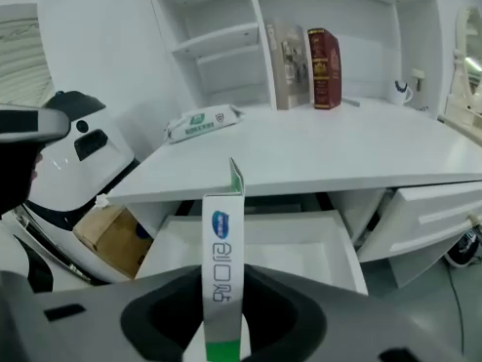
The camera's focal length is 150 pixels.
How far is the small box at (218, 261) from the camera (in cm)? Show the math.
Actual size ≈ 2.7 cm
Opposite edges: (201, 261), (244, 261)
Apparent size = 244 - 201 = 43 px
Depth = focal length * actual size / apparent size = 150 * 2.7 / 43 = 9.4 cm
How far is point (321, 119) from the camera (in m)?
0.271
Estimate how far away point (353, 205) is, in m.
0.188
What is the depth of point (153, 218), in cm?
28.3
